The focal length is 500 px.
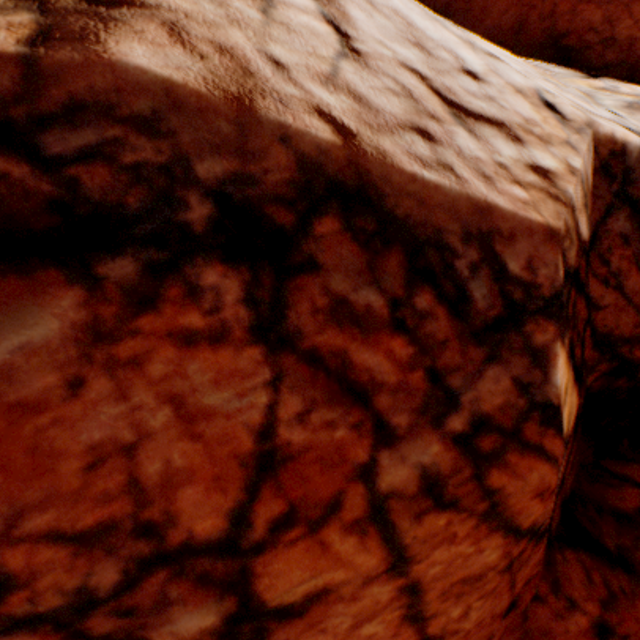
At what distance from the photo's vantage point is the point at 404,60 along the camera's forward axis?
387 cm

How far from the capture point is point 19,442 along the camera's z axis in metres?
2.26

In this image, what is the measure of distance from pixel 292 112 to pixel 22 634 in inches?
115

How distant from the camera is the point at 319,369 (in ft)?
9.48

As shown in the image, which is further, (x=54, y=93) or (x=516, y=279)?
(x=516, y=279)

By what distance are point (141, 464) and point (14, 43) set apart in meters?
2.13

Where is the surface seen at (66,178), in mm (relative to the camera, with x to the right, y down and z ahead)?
(-1202, -668, 2225)

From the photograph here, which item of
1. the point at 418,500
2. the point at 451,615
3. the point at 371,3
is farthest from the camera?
the point at 371,3

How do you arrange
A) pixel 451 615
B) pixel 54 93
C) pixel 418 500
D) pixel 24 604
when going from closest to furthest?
pixel 54 93
pixel 24 604
pixel 418 500
pixel 451 615

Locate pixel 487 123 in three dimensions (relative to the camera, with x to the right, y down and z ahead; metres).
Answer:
(1.32, -1.56, 3.95)

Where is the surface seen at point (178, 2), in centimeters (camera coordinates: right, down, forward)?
(-84, -190, 273)

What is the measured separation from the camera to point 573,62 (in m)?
8.79

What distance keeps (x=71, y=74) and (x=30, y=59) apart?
198 mm

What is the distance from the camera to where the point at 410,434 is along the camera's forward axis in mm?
3170

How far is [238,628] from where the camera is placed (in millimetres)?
2837

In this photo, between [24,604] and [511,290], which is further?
[511,290]

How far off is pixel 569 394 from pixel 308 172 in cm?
260

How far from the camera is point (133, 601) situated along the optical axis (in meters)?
2.55

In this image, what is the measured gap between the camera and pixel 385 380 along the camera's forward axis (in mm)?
3090

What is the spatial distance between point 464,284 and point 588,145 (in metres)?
2.45

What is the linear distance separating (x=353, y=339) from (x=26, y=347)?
1.70m

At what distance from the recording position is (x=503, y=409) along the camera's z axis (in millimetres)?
3433

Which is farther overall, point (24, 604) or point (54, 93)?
point (24, 604)
